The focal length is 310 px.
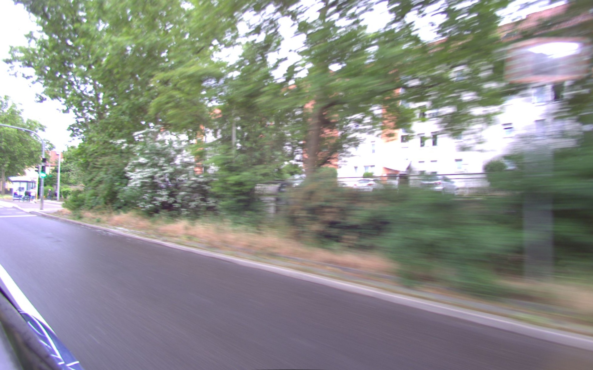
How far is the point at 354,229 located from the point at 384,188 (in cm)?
99

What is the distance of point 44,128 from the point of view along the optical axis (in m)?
47.6

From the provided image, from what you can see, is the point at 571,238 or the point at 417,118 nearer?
the point at 571,238

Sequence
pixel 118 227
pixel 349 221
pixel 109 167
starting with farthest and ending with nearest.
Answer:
pixel 109 167, pixel 118 227, pixel 349 221

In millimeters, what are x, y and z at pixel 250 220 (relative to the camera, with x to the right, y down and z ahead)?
(-1075, 928, 8037)

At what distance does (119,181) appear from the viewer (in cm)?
1297

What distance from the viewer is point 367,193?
5.96 metres

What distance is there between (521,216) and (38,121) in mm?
61393

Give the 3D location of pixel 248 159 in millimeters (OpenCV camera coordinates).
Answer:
(-1166, -633, 8240)

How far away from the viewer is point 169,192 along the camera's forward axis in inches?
439

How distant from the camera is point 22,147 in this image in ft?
145

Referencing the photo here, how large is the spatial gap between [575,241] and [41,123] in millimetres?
62137

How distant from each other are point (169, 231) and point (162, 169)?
2648 millimetres

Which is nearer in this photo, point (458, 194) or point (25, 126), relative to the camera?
point (458, 194)

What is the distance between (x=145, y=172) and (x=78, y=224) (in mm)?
5757

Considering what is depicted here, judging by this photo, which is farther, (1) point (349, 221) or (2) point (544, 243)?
(1) point (349, 221)

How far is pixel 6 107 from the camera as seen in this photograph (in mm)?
44393

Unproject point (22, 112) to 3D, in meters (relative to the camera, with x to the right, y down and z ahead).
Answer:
(-38.63, -9.94, 44.18)

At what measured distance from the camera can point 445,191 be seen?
16.1ft

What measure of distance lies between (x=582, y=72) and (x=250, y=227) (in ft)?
22.1

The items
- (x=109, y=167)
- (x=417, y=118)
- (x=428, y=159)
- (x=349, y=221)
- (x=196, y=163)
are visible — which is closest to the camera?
(x=349, y=221)

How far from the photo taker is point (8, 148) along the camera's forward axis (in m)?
41.3

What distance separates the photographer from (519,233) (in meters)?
3.84
